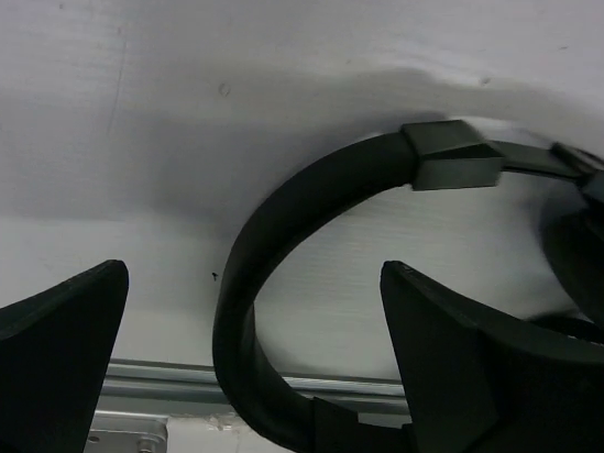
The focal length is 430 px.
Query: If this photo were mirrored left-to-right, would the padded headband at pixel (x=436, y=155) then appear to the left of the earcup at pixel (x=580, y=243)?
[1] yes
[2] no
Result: 2
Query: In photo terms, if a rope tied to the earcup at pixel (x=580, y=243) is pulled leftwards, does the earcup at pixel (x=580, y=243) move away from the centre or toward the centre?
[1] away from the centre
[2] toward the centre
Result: 2
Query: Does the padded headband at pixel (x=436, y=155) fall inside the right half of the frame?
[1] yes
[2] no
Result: 1
